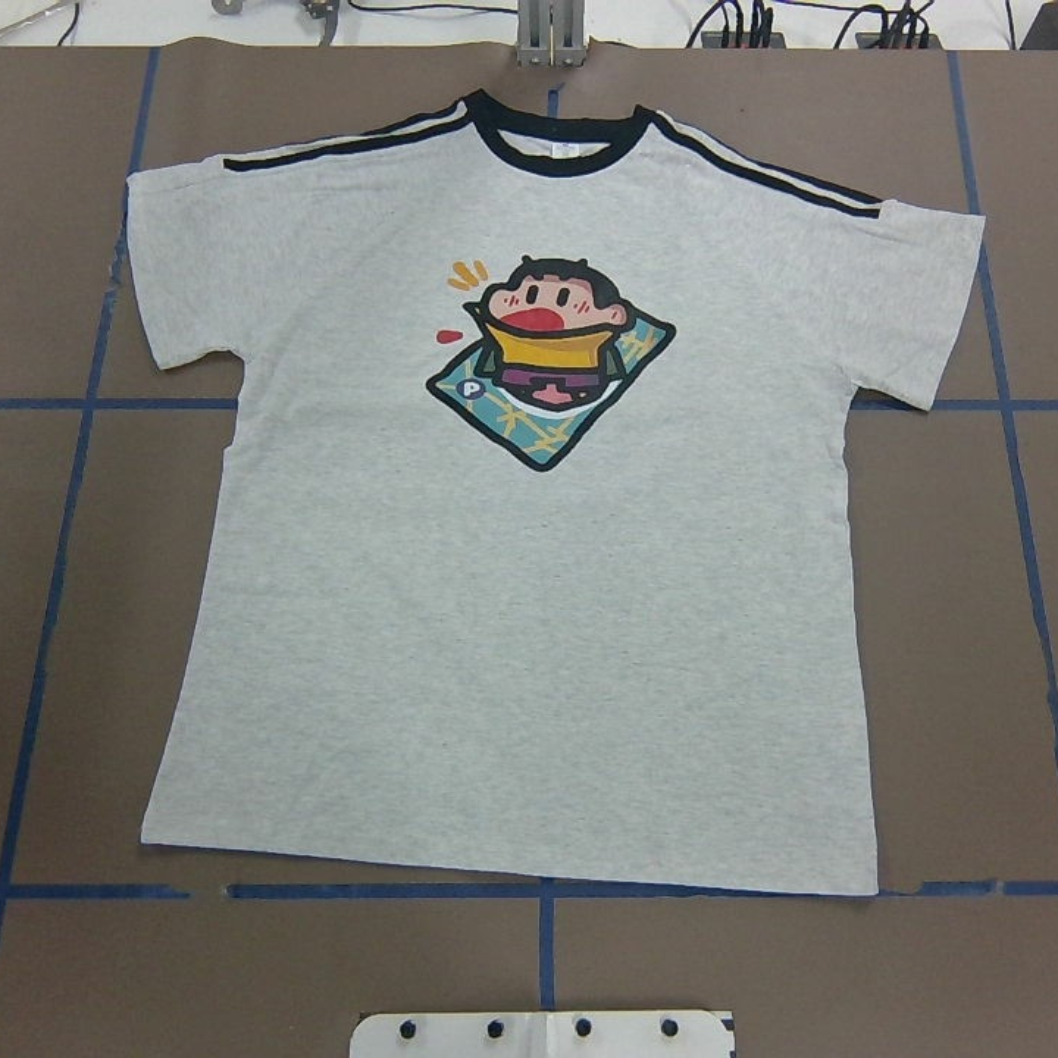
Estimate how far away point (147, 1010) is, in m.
0.728
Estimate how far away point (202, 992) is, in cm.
73.2
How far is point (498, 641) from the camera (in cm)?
82.0
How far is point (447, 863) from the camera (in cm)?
76.2
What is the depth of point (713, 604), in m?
0.833
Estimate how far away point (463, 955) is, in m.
0.740
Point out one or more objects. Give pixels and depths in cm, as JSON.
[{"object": "aluminium frame post", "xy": [550, 31], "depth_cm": 98.7}]
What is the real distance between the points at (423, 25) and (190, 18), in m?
0.271
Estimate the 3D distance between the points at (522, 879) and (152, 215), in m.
0.682
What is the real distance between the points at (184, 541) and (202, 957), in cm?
32.4
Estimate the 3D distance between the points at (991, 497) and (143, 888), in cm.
74.0
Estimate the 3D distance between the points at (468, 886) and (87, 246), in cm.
67.0
